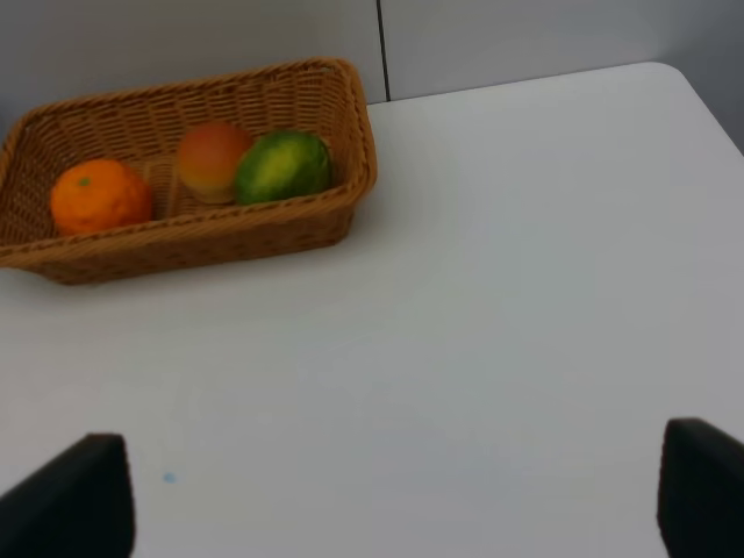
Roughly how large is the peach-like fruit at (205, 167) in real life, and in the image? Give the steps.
Real size ≈ 6.0 cm
Edge pixels: (196, 192), (224, 122)
Size in pixels = √((224 - 196)² + (192 - 122)²) = 75 px
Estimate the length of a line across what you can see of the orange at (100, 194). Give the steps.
Real size ≈ 7.3 cm
Edge pixels: (50, 207), (149, 183)
Size in pixels = √((149 - 50)² + (207 - 183)²) = 102 px
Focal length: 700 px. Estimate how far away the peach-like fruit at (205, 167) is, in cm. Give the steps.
Depth = focal length · real size / size in pixels = 700 · 6.0 / 75 = 56.0 cm
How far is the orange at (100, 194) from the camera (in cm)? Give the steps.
Depth = focal length · real size / size in pixels = 700 · 7.3 / 102 = 50.1 cm
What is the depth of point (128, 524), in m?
0.118
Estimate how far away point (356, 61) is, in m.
0.633
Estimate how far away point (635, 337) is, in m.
0.452
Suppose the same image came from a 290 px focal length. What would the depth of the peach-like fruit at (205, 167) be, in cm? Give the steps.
Depth = focal length · real size / size in pixels = 290 · 6.0 / 75 = 23.2 cm
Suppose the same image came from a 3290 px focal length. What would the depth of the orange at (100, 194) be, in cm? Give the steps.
Depth = focal length · real size / size in pixels = 3290 · 7.3 / 102 = 235.5 cm
